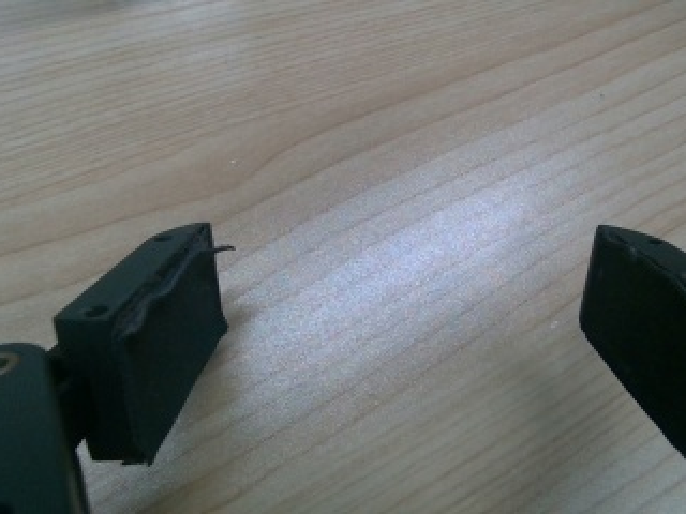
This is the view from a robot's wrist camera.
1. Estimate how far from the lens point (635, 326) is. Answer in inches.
Approximately 3.2 in
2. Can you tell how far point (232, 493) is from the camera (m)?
Approximately 0.097 m
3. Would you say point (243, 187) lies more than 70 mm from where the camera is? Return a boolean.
True
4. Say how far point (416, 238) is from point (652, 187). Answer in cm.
Approximately 7.8 cm
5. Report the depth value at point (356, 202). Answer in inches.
Approximately 5.0 in
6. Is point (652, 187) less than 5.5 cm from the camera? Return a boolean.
False
